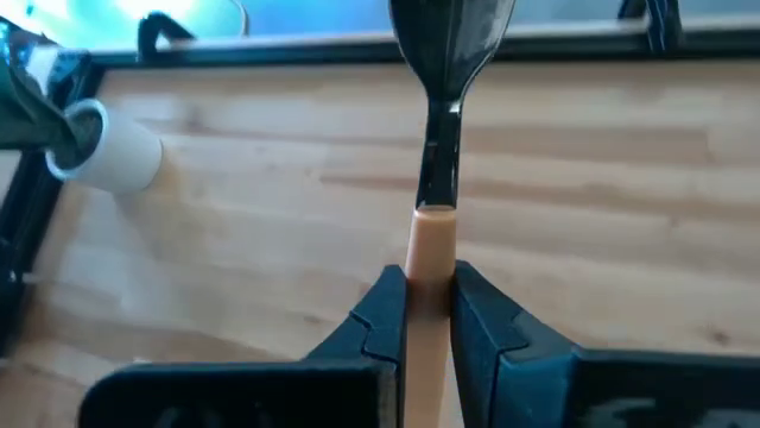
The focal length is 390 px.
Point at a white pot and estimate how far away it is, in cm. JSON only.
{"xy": [120, 168], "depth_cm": 44.9}
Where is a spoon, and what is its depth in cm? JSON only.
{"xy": [449, 30], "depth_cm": 8.4}
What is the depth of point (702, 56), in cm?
32.8
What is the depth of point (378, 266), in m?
0.373
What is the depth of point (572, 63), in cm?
36.3
